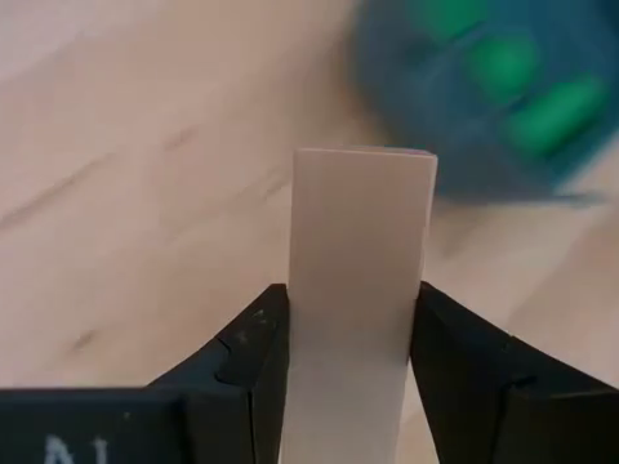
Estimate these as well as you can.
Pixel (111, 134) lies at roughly 176 mm from the camera.
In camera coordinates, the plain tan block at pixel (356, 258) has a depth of 94 mm.
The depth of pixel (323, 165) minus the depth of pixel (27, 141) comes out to -77 mm.
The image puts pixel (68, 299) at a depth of 165 mm.
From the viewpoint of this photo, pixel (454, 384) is 75 mm away.
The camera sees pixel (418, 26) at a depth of 171 mm.
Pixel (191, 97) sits 187 mm from the camera.
